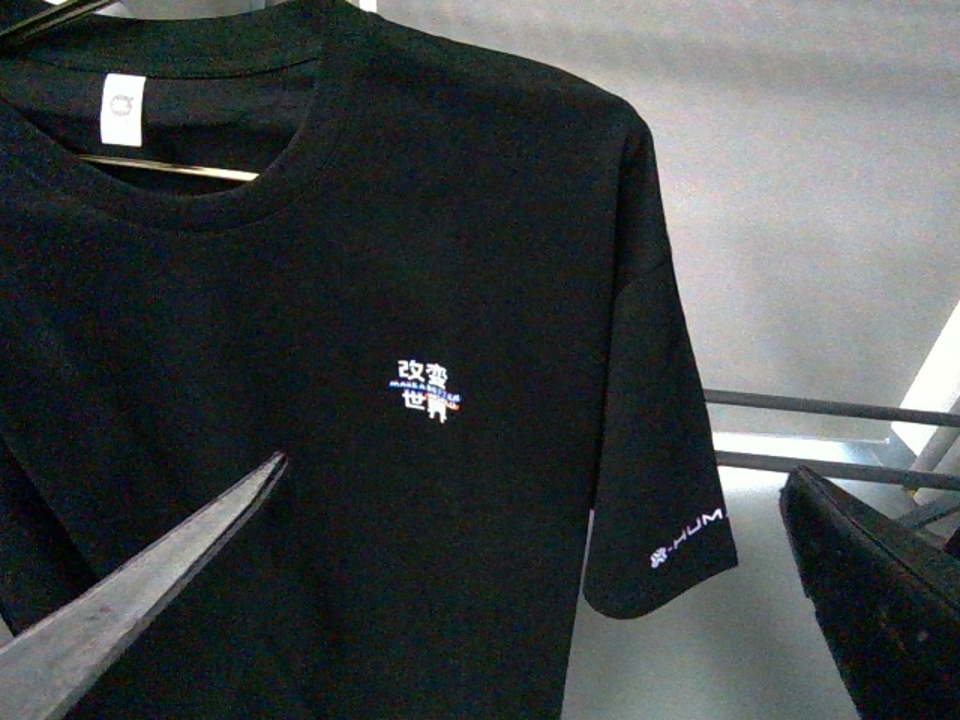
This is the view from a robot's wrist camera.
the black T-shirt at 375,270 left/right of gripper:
left
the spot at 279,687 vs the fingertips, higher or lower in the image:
lower
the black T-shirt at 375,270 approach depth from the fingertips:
0.199 meters
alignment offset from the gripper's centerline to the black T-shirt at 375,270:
0.061 meters left, then 0.038 meters down
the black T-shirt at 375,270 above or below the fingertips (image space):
above
